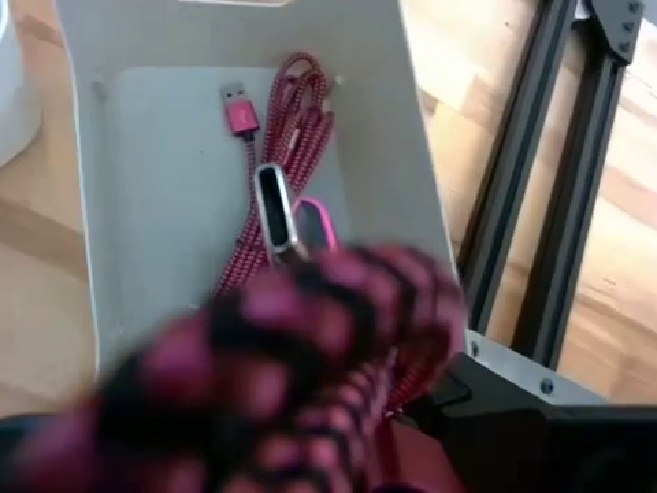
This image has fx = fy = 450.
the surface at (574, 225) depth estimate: 30.3 centimeters
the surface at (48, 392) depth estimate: 19.9 centimeters
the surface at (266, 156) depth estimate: 23.4 centimeters
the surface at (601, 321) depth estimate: 31.3 centimeters
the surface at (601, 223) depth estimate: 32.7 centimeters
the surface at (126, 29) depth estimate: 20.0 centimeters
